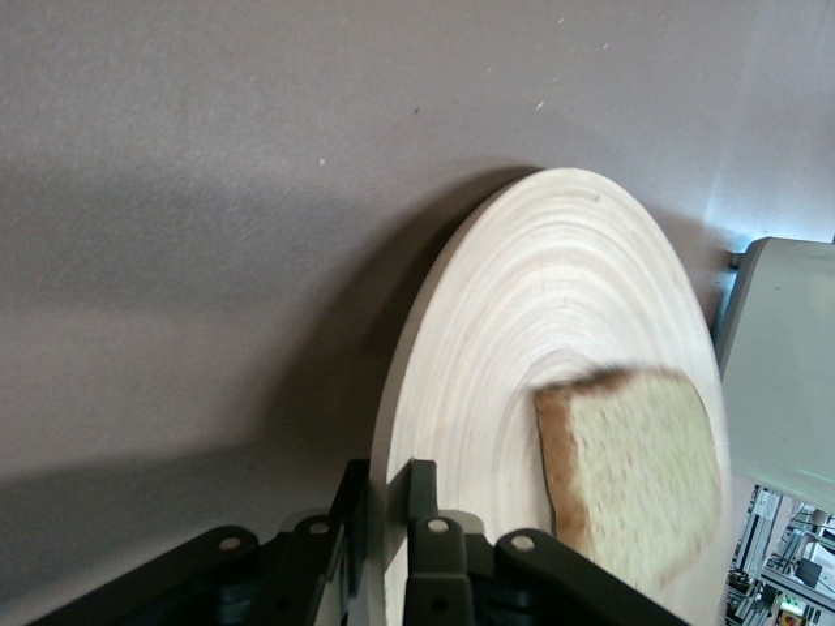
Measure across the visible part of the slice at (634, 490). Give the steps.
True size ≈ 13.0 cm
Edge pixels: (614, 370), (652, 591)
Apparent size = √((652 − 614)² + (591 − 370)²) = 224 px
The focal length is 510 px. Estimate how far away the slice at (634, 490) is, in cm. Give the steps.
Distance = focal length × true size / apparent size = 510 × 13.0 / 224 = 29.6 cm
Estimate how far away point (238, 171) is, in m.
0.133
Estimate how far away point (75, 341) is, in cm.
11.5
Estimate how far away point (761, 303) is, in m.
0.482
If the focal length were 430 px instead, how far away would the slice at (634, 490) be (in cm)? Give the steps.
Distance = focal length × true size / apparent size = 430 × 13.0 / 224 = 25.0 cm
